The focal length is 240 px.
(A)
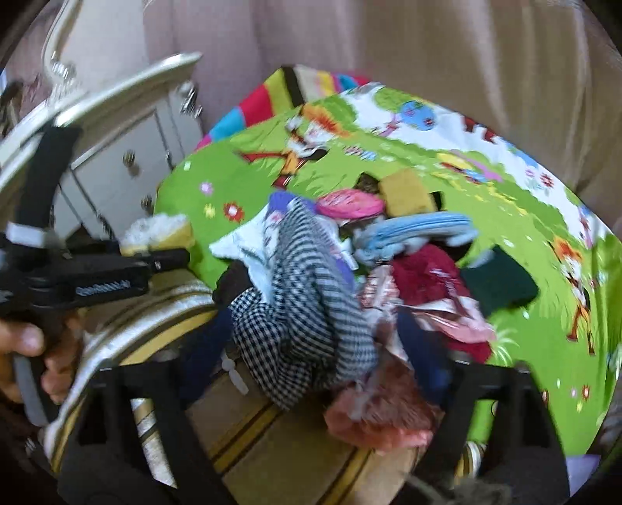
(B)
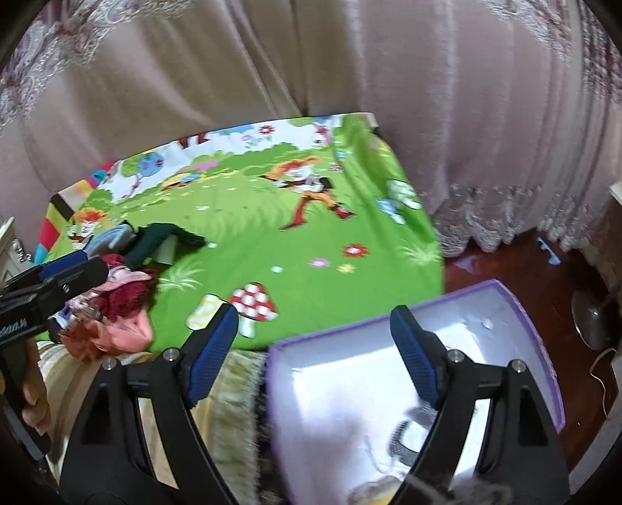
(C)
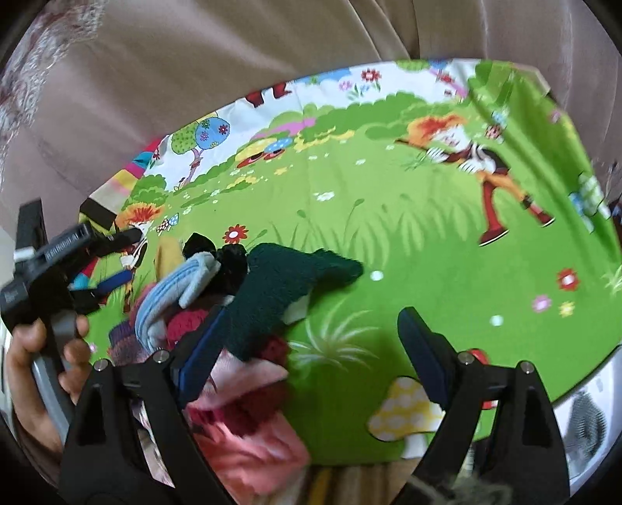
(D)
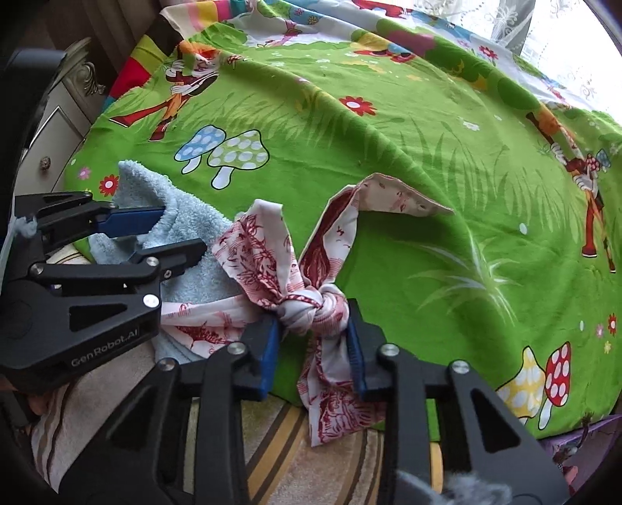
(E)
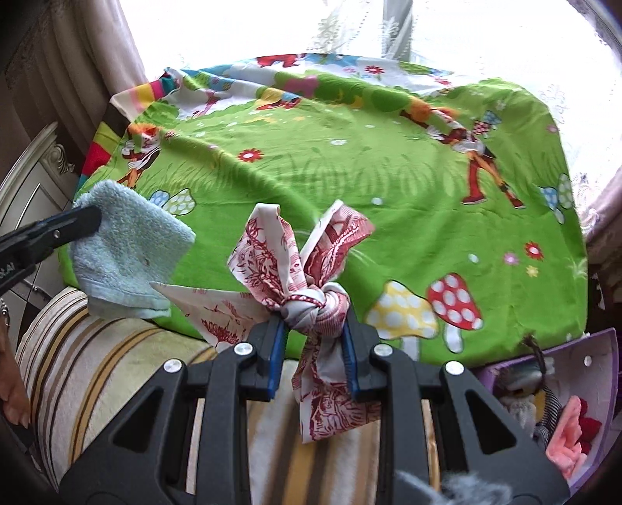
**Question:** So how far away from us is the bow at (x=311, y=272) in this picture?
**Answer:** 11.9 cm

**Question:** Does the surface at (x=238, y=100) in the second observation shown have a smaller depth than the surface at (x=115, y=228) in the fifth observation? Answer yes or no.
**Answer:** no

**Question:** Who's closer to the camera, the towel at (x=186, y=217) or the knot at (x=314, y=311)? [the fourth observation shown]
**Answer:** the knot

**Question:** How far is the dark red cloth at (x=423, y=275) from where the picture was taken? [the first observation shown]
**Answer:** 18.0 cm

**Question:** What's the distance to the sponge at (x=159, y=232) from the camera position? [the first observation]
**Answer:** 16.3 cm

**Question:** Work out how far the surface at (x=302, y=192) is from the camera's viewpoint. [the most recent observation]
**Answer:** 26.2 cm

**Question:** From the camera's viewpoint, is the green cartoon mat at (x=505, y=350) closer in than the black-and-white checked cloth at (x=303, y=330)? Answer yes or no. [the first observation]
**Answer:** no

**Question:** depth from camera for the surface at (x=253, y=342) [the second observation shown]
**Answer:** 23.6 cm

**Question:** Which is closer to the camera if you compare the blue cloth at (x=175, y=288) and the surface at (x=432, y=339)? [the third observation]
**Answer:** the surface at (x=432, y=339)

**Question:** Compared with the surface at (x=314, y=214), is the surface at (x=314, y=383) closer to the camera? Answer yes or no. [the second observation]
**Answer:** yes

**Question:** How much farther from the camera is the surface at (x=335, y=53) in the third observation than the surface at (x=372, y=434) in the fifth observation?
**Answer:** 28.4 cm

